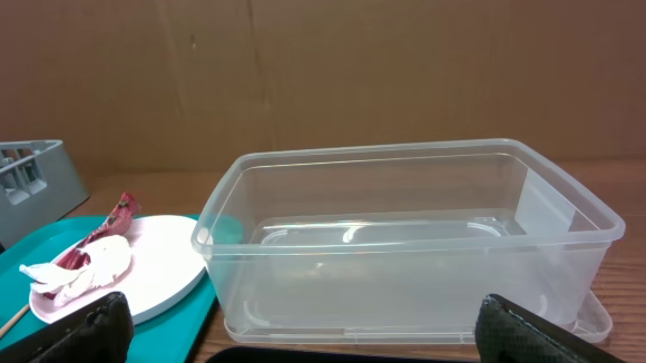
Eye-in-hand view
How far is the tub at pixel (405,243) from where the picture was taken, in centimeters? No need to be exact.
25 centimeters
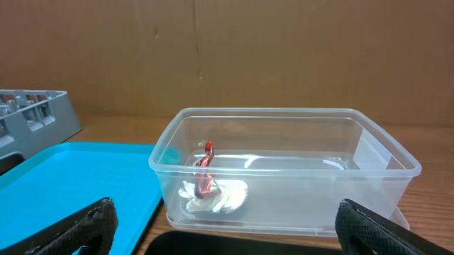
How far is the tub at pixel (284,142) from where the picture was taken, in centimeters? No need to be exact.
44 centimeters
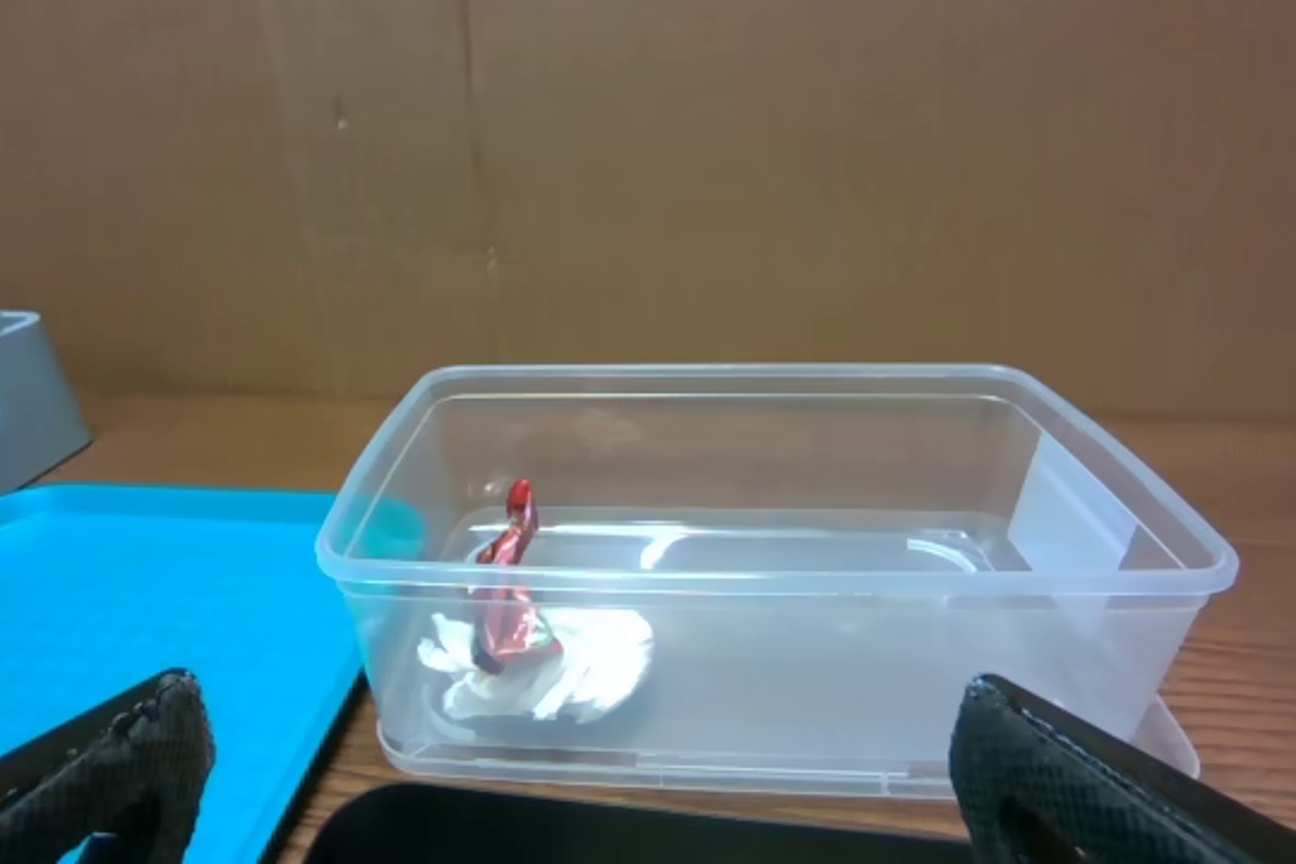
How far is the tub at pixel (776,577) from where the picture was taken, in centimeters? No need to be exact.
25 centimeters
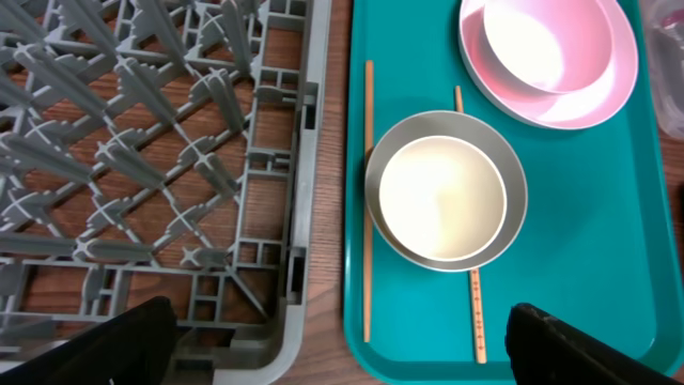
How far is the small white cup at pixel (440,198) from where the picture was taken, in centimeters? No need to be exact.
21 centimeters
